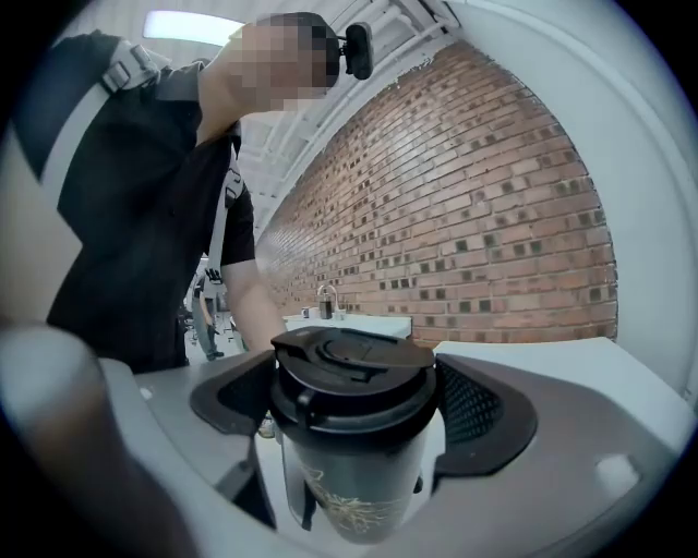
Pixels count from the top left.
Of pixel (305, 197) and pixel (495, 301), the camera is farther from pixel (305, 197).
Of pixel (305, 140) and the red brick wall at (469, 196), the shallower in depth is the red brick wall at (469, 196).
Between pixel (385, 131) and pixel (337, 368), the one more in the foreground is pixel (337, 368).
Comparing how far pixel (419, 275) and pixel (472, 368) are from the camera, the nearer is pixel (472, 368).
The 3D distance between the red brick wall at (469, 196) and pixel (337, 368) comes to 30 inches.
